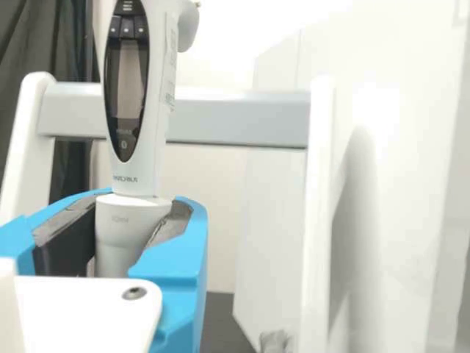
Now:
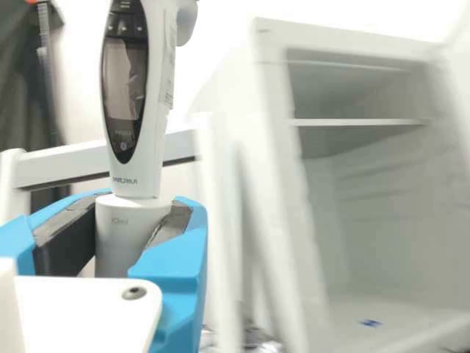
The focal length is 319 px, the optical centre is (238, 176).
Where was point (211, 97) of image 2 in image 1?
[318, 48]
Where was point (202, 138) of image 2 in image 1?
[315, 119]
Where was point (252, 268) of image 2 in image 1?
[336, 302]
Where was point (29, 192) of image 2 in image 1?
[53, 140]
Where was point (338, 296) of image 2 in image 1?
hidden
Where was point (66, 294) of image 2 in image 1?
on the gripper
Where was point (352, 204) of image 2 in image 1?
hidden
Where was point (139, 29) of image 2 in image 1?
moved
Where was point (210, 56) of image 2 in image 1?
out of view
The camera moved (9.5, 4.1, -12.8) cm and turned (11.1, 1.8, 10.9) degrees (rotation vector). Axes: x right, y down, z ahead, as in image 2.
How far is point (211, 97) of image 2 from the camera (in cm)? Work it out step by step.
Same point in image 1: (318, 48)
Lens distortion: small
Without the rotation = (318, 48) rotated by (-11.1, -1.8, -10.9) degrees = (285, 105)
Disparity in x = 285 - 211 = 74 px
Pixels from centre = 285 - 238 = 47 px
Depth = (focal length * move right - pixels from centre * move ahead) / disparity = (319 * 9.5 - 47 * (-12.8)) / 74 = (3030.5 - (-601.6)) / 74 = 3632.1 / 74 = 49.1 cm
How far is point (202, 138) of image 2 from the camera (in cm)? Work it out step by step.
Same point in image 1: (315, 119)
Lens distortion: small
Without the rotation = (315, 119) rotated by (-11.1, -1.8, -10.9) degrees = (297, 169)
Disparity in x = 297 - 202 = 95 px
Pixels from centre = 297 - 238 = 59 px
Depth = (focal length * move right - pixels from centre * move ahead) / disparity = (319 * 9.5 - 59 * (-12.8)) / 95 = (3030.5 - (-755.2)) / 95 = 3785.7 / 95 = 39.8 cm
